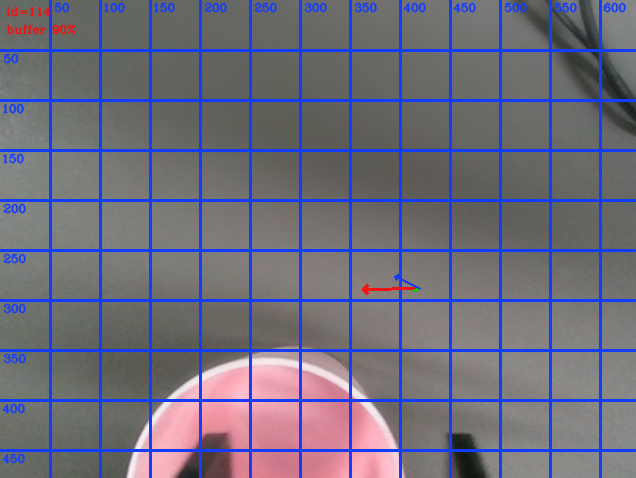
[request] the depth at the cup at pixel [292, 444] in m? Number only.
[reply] 0.22
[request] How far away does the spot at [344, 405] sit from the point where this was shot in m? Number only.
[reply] 0.23
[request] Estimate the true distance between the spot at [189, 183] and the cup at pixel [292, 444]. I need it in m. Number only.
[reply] 0.11
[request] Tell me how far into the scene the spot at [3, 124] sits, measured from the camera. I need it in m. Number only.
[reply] 0.24
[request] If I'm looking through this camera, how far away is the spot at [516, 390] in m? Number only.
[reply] 0.23
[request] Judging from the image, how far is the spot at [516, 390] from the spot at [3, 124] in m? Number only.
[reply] 0.24
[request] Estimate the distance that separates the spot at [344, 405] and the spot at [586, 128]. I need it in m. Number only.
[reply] 0.15
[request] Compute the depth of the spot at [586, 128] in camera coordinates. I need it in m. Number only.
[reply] 0.23
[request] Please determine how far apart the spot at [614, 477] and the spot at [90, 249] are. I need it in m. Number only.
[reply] 0.24
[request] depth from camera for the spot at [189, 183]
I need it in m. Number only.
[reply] 0.24
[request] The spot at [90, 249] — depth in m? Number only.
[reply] 0.24
